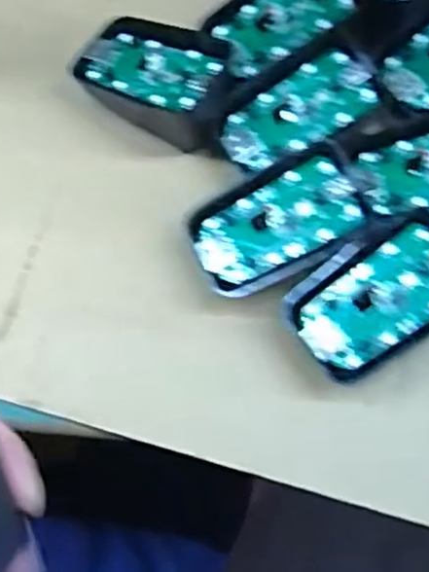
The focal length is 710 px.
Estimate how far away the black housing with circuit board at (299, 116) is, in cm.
31.3
